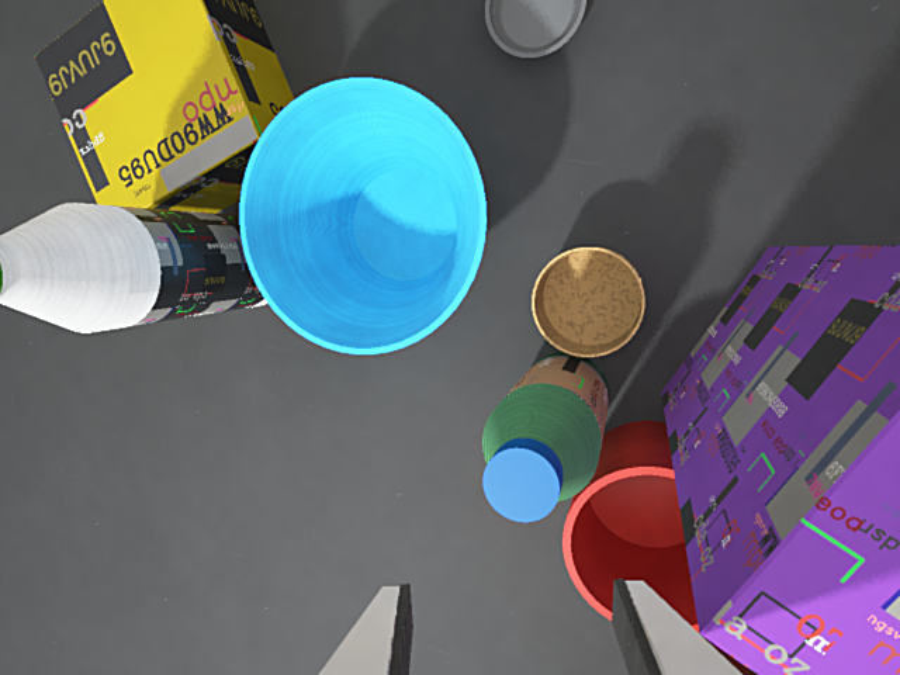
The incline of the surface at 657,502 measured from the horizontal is 0 deg.
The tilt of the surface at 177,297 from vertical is 0 deg.
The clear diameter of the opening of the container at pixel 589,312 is 57 mm.
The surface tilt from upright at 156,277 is 1 deg.
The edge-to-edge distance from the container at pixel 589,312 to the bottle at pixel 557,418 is 6 mm.
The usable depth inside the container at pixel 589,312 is 32 mm.
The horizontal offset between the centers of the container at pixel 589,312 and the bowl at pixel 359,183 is 128 mm.
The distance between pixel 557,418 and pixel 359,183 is 212 mm.
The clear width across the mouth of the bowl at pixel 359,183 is 139 mm.
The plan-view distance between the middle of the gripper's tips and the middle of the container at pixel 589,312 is 54 mm.
